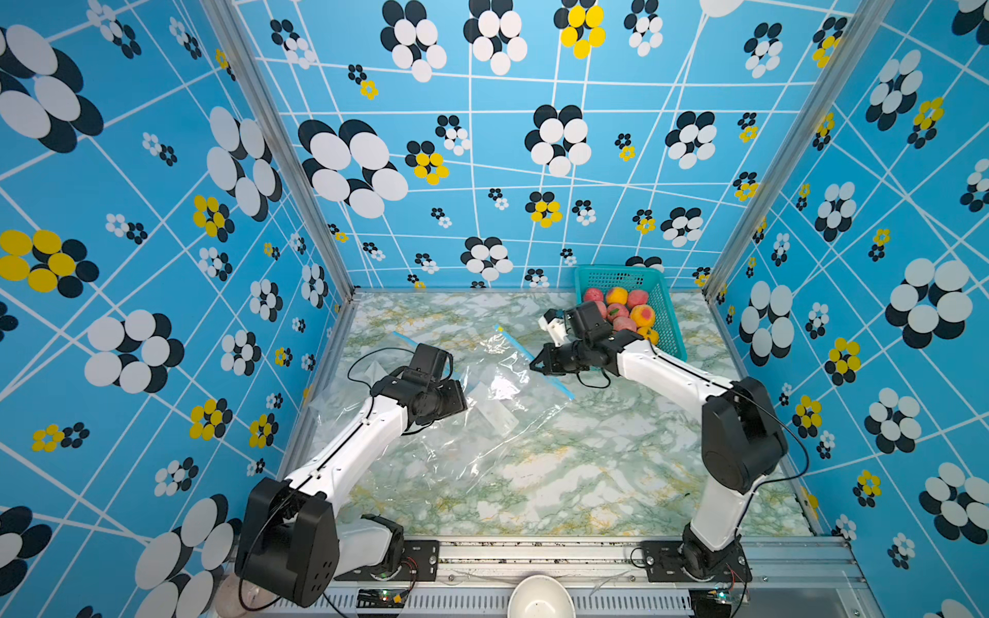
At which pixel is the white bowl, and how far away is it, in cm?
(538, 596), 69.1 cm
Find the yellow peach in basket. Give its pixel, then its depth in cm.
(618, 295), 114.3 cm
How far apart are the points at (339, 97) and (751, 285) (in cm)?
115.1
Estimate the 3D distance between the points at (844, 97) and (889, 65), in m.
0.088
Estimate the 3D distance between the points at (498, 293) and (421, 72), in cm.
62.5
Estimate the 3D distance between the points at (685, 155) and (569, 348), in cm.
57.6
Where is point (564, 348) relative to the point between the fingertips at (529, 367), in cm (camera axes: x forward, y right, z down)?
-9.6, 6.6, -5.1
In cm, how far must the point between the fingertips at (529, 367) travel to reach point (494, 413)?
13.8
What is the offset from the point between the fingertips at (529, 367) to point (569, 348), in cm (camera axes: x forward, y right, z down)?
-10.7, 7.7, -5.3
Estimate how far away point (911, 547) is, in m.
0.653
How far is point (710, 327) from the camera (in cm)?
113.4
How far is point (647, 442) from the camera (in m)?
0.912
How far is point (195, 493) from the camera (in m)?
0.674
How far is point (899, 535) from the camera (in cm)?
67.3
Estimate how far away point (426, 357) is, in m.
0.669
